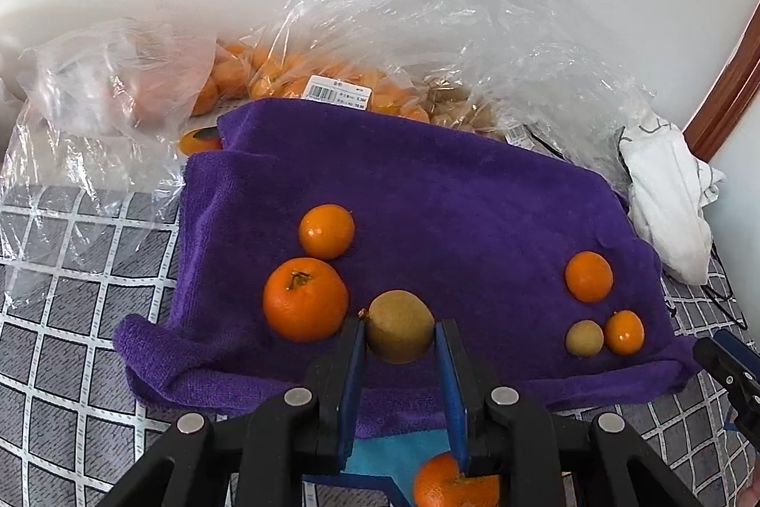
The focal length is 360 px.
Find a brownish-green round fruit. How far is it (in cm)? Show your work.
Pixel: (399, 321)
Opposite edges: (399, 290), (399, 363)
Size in the image = 363 - 290 = 73 px
True size: about 2.5 cm
Depth = focal length * true size / size in the image = 360 * 2.5 / 73 = 12.3 cm
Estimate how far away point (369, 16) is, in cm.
28.5
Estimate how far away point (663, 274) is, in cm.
31.6
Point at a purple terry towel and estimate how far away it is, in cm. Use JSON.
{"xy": [473, 224], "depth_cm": 26.7}
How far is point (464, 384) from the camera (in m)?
0.08
